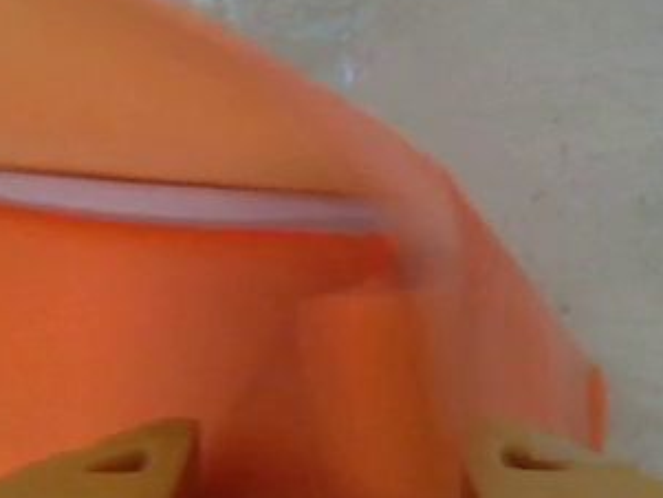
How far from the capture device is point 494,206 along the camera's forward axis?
9.64 inches

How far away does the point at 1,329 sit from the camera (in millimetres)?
135

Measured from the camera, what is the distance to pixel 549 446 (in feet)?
0.285

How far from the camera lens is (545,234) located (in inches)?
9.40

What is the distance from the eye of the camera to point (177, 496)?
3.22 inches

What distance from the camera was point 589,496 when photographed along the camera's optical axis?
7.7 cm

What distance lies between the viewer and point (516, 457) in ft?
0.281

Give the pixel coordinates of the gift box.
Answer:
(42, 190)

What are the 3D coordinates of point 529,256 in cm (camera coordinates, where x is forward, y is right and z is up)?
(23.9, 5.4, -0.2)

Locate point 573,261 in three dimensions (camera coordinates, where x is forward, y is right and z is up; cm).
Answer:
(23.5, 6.5, -0.3)

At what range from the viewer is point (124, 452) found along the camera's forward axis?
0.086 meters

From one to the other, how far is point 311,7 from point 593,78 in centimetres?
9.4
